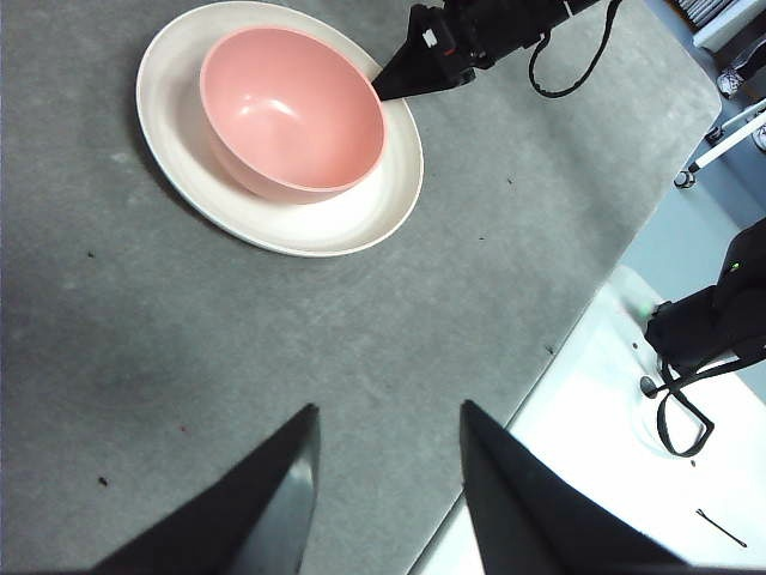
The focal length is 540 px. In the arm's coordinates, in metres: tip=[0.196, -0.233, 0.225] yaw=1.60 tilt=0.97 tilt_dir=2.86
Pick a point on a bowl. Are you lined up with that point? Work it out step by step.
Bowl: pixel (293, 108)
Where the gripper would land if lowered straight down: (234, 532)
Offset right in the image ≈ -0.004 m
Offset up in the image ≈ 0.290 m
Image right, in the arm's axes = (cos(yaw), sin(yaw)) = (cos(1.60), sin(1.60)) = (-0.029, 1.000)
Image up, in the arm's axes = (-sin(yaw), cos(yaw)) = (-1.000, -0.029)
Move = offset right · image right + offset up · image up = -0.004 · (-0.029, 1.000) + 0.290 · (-1.000, -0.029) = (-0.290, -0.012) m
Target = tip + move = (0.196, -0.233) + (-0.290, -0.012) = (-0.094, -0.245) m
Distance to move = √((-0.290)² + (-0.012)²) = 0.290 m
Lined up (within 0.02 m)? 0.290 ≥ 0.02, so no
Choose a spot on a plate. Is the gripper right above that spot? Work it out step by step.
Plate: pixel (360, 216)
Where the gripper would land if lowered straight down: (234, 532)
Offset right in the image ≈ 0.057 m
Offset up in the image ≈ 0.214 m
Image right, in the arm's axes = (cos(yaw), sin(yaw)) = (cos(1.60), sin(1.60)) = (-0.029, 1.000)
Image up, in the arm's axes = (-sin(yaw), cos(yaw)) = (-1.000, -0.029)
Move = offset right · image right + offset up · image up = 0.057 · (-0.029, 1.000) + 0.214 · (-1.000, -0.029) = (-0.216, 0.051) m
Target = tip + move = (0.196, -0.233) + (-0.216, 0.051) = (-0.020, -0.182) m
Distance to move = √((-0.216)² + 0.051²) = 0.222 m
Lined up (within 0.02 m)? 0.222 ≥ 0.02, so no
